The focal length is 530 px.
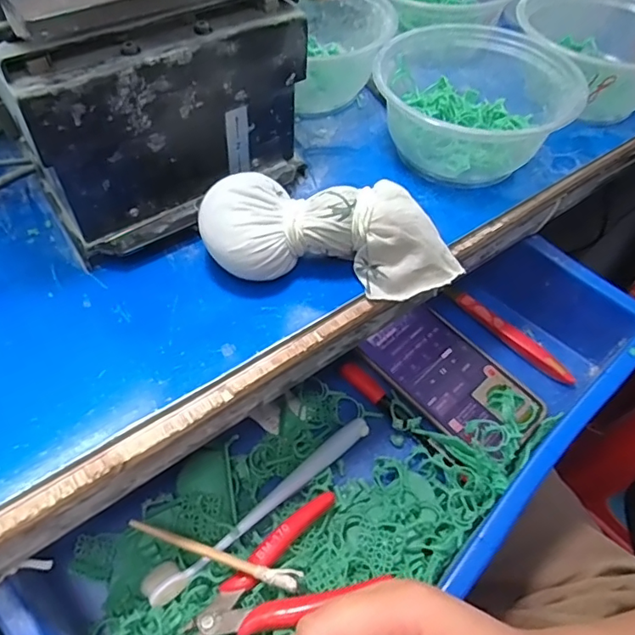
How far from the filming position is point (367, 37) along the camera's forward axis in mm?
432

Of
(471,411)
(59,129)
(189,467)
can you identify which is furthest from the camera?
(471,411)

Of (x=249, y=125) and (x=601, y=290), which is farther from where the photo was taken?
(x=601, y=290)

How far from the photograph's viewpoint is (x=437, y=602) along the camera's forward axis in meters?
0.199

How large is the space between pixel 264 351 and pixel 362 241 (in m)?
0.082

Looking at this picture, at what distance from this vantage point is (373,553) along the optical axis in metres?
0.351

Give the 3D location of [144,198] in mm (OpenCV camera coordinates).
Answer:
(-103, -71, 312)

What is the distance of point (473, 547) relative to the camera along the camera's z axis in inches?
12.26

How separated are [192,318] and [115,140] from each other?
0.103 meters

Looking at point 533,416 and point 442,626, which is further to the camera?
point 533,416

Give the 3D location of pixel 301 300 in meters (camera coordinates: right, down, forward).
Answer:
(-0.009, -0.010, 0.309)

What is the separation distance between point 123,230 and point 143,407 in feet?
0.372

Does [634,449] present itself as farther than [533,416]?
Yes

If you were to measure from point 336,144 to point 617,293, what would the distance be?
0.773 feet

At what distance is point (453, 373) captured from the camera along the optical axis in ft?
1.422

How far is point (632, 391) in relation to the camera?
0.671m

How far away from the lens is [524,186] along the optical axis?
373mm

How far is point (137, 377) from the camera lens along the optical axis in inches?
10.83

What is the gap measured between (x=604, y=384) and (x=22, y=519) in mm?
349

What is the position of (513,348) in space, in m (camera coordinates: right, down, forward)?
(0.164, 0.026, 0.452)

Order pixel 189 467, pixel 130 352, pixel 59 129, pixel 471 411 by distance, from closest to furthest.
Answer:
pixel 59 129 → pixel 130 352 → pixel 189 467 → pixel 471 411

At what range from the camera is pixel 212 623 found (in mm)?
305

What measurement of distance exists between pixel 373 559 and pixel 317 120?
0.320m
